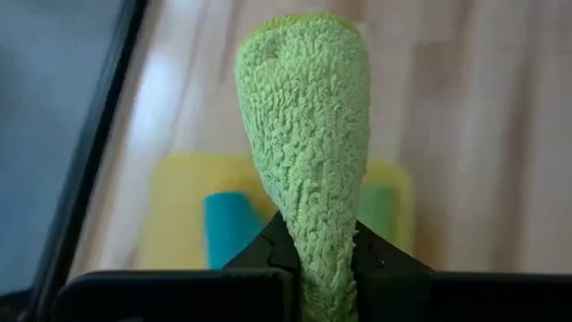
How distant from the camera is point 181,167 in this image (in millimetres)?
288

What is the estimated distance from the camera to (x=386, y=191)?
225 mm

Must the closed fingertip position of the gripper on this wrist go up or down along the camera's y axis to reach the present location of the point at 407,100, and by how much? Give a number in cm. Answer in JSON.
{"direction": "up", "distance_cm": 7.0}

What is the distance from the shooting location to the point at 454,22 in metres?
0.232

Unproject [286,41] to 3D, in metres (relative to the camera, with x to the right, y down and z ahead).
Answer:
(-0.001, -0.036, 0.085)

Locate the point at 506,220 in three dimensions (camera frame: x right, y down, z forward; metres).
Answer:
(0.152, 0.040, 0.199)

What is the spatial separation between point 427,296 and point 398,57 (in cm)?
24.1

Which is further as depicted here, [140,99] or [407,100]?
[140,99]

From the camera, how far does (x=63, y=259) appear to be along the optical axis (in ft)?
1.006

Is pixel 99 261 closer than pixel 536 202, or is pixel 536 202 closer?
pixel 536 202

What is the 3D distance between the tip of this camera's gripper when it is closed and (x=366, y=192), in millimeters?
130

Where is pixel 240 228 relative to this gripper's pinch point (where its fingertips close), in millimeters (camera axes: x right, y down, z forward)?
(-47, 31, 115)

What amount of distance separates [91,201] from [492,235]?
1.241ft

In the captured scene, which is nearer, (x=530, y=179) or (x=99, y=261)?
(x=530, y=179)

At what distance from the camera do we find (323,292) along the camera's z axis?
0.213 feet

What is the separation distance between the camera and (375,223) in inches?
8.73

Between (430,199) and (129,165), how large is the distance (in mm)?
294

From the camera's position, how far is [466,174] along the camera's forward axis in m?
0.211

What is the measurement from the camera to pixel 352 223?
75 mm

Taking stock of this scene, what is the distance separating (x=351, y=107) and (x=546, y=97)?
21.0cm

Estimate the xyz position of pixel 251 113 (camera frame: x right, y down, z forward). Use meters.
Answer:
(-0.011, -0.015, 0.086)

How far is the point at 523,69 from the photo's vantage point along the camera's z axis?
212 mm

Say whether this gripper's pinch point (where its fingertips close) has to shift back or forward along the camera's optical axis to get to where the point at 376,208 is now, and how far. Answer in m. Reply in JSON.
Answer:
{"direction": "forward", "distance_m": 0.114}

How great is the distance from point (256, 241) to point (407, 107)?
203 millimetres

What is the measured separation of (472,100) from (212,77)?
9.23 inches
